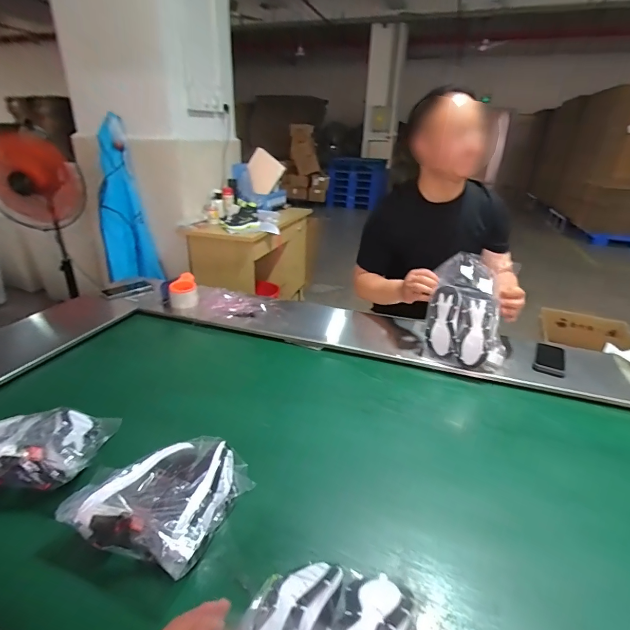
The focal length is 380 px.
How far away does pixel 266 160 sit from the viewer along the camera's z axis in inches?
96.32

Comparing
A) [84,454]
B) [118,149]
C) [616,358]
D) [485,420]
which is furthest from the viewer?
[118,149]

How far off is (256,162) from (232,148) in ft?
0.611

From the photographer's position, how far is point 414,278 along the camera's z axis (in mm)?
1004

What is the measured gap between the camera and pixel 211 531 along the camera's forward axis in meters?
0.558

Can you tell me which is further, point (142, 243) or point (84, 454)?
point (142, 243)

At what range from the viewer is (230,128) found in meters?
2.385

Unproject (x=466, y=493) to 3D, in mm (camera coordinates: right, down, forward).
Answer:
(303, 356, 755)

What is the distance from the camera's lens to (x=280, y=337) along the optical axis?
3.657 feet

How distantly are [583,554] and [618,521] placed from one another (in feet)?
0.273

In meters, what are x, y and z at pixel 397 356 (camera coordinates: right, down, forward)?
(0.222, 0.113, 1.017)

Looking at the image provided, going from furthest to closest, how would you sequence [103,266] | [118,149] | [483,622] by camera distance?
[103,266]
[118,149]
[483,622]

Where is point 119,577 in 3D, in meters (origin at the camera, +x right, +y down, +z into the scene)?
(-0.277, 0.372, 0.535)

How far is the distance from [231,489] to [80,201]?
196.9cm

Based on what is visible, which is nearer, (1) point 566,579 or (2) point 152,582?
(2) point 152,582

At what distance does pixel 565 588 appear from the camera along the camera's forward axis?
2.132 ft

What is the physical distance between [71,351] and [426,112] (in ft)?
3.774

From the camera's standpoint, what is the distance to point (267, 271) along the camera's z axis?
7.944 feet

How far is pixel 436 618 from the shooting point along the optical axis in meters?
0.478

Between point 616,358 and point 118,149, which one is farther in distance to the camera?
point 118,149

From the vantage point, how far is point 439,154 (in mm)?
1058

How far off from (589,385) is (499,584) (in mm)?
526

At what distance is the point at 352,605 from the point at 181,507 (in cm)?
26.3
